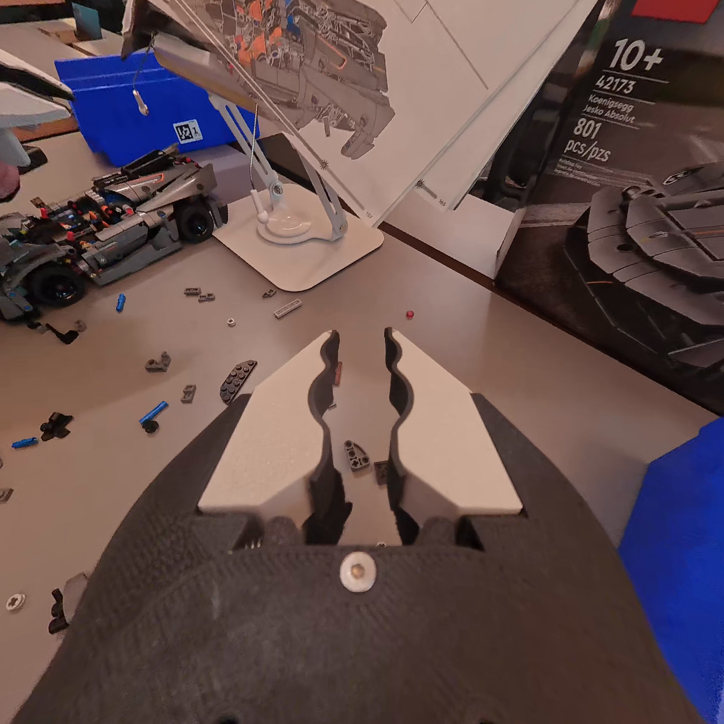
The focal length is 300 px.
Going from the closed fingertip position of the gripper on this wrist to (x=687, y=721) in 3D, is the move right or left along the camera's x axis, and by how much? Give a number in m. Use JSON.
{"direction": "right", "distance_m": 0.041}

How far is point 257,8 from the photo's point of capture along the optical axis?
19.0 cm

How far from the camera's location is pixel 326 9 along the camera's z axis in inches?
7.17

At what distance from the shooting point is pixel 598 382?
0.283m

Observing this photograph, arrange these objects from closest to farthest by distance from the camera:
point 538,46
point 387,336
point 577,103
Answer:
point 387,336
point 538,46
point 577,103

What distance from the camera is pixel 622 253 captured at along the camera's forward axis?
25.1 cm

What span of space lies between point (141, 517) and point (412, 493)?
0.057 meters

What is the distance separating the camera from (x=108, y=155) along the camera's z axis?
0.501m

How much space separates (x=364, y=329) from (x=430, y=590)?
0.914 feet

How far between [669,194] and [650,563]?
0.239 metres

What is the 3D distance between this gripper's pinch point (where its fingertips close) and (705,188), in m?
0.250

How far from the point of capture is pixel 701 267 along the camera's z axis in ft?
0.724

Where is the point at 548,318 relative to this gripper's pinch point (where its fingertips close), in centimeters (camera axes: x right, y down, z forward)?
(20.4, -3.3, 18.2)

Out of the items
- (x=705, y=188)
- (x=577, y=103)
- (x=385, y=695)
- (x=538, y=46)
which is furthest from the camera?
(x=577, y=103)

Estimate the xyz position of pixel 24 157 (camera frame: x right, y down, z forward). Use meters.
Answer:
(-0.249, -0.151, 0.225)

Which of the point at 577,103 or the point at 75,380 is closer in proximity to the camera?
the point at 577,103

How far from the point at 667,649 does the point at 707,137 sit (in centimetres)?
27.8

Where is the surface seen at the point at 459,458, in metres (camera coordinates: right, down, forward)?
(0.023, 0.023, 0.073)

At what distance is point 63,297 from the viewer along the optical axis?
321mm

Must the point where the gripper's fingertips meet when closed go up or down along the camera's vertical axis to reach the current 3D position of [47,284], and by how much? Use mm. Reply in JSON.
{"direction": "up", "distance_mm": 64}

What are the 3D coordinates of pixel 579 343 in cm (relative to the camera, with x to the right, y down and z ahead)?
(22.2, -1.9, 31.0)

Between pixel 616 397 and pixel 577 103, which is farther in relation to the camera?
pixel 616 397

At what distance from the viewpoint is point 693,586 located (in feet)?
0.427

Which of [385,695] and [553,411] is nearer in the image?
[385,695]

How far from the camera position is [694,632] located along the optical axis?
11.7cm

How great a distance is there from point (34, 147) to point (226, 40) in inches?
22.83

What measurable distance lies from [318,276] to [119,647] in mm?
348
